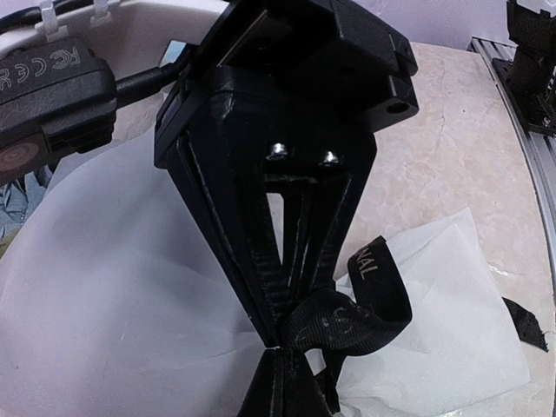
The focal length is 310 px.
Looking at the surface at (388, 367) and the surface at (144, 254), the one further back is the surface at (144, 254).
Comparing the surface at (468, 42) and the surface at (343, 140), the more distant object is the surface at (468, 42).
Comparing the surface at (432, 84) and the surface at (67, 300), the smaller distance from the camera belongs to the surface at (67, 300).
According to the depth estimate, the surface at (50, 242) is 14.4 cm from the camera.
